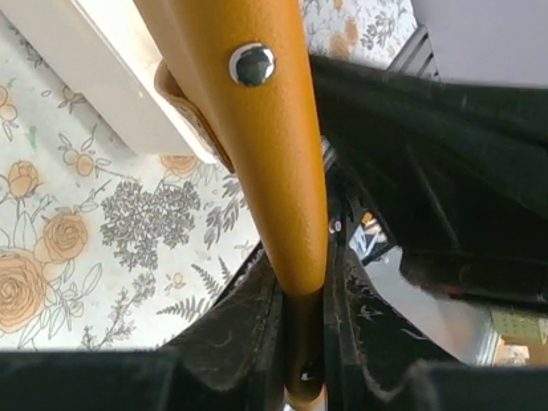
How far is point 211,73 from where the picture was taken?
About 84 mm
the depth at point 528,231?
About 161 mm
Please tell me the depth of point 518,64 as seen from the camera.
About 774 mm
how far away is point 49,15 from the camera in this shot
About 285 mm
